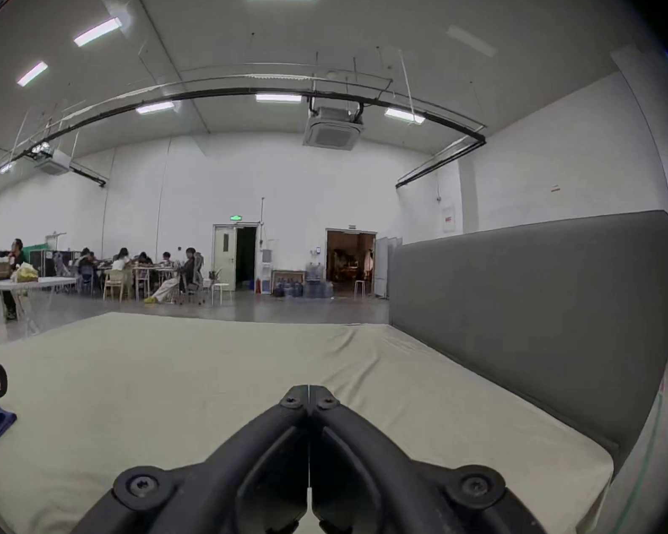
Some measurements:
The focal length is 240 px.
Q: How far from the camera would you say the surface at column 218, row 121 is? (in meters) Number only.
A: 5.93
Q: how far away is the surface at column 275, row 383 from the surface at column 218, row 121
(in meters) Number only.
A: 7.89
Q: Work out how far the surface at column 471, row 289 is from the camera's viewpoint. (in meters) Number only.
A: 0.80
Q: Estimate depth: the surface at column 131, row 213. (in meters) Number only.
A: 5.87
Q: I need to know if the surface at column 489, row 114 is closer than 3 m to the camera.
A: no
Q: Find the difference in distance from the camera, the surface at column 192, row 304 versus the surface at column 275, row 383. (in meters) Number only.
A: 3.78
